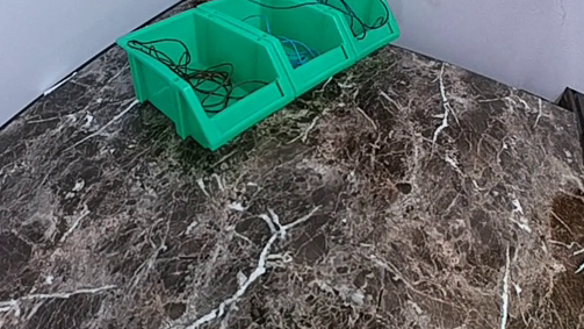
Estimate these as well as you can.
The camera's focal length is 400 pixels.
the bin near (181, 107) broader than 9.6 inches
no
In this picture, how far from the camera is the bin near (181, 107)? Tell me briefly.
From where the picture was taken, the bin near (181, 107) is about 15.7 inches away.
